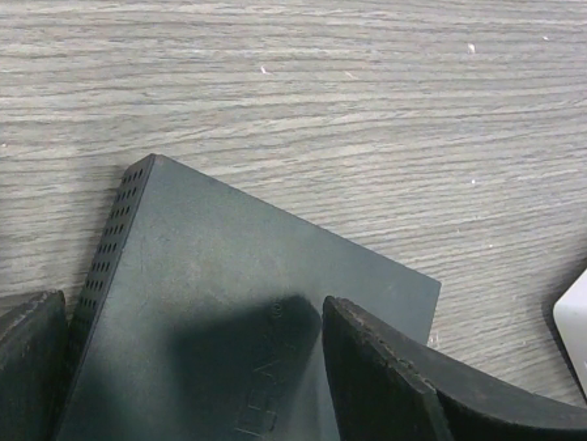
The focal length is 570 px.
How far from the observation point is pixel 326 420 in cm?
15.4

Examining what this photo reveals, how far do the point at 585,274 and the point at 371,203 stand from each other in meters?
0.106

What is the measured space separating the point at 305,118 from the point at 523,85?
0.359ft

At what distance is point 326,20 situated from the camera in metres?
0.198

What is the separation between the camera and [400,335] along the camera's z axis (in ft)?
0.377

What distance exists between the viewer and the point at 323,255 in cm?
15.6

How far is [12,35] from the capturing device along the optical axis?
0.464 ft

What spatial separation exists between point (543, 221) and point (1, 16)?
215mm

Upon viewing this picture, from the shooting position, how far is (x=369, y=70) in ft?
0.676

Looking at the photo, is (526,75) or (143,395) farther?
(526,75)

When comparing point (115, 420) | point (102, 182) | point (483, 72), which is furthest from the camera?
point (483, 72)

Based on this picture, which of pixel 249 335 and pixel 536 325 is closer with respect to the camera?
pixel 249 335

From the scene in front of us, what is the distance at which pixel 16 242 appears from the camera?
13.8 centimetres

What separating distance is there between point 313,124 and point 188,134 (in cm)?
4.5

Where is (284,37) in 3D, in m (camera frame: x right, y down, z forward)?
(-0.004, -0.060, 0.188)

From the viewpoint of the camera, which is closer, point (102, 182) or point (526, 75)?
point (102, 182)

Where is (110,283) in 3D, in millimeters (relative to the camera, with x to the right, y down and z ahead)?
(-43, 15, 127)

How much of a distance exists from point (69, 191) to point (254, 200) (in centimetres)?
5.0

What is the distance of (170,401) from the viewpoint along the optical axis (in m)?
0.132

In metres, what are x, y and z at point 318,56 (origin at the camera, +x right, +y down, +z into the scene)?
(0.008, -0.055, 0.195)

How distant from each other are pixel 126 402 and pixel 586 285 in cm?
19.4

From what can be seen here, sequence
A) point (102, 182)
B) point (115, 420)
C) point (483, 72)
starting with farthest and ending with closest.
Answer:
point (483, 72)
point (102, 182)
point (115, 420)

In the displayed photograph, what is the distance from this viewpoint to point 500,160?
0.238 meters
